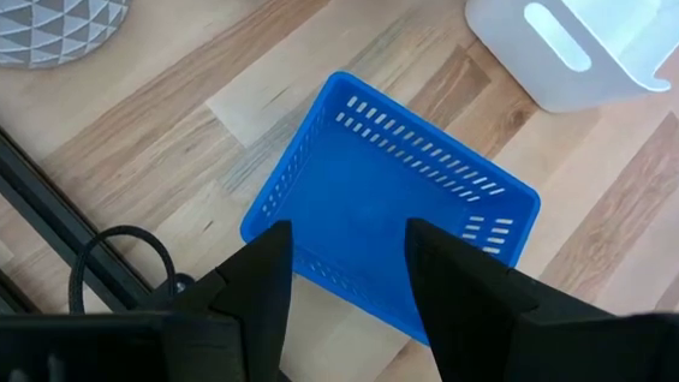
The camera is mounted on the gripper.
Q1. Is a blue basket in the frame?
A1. Yes.

